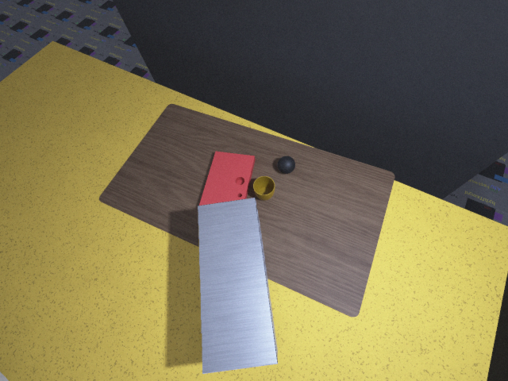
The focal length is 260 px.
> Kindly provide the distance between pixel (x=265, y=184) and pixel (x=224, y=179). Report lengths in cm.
9.9 centimeters
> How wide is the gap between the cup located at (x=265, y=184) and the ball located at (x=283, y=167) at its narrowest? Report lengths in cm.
3.9 centimeters
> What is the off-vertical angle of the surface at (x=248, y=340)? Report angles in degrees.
90 degrees
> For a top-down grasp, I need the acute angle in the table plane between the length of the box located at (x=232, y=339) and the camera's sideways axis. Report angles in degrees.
83 degrees
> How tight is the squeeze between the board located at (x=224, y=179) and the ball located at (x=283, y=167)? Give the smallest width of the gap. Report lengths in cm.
6.0 centimeters
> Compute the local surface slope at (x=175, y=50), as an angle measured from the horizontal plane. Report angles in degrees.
90 degrees
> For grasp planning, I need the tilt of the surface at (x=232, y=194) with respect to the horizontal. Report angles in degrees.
0 degrees
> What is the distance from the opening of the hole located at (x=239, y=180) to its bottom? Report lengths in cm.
1.4 centimeters
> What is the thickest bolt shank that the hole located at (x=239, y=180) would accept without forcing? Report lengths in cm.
2.2 centimeters
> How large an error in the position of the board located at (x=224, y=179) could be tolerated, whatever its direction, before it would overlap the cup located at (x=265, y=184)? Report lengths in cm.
1.8 centimeters
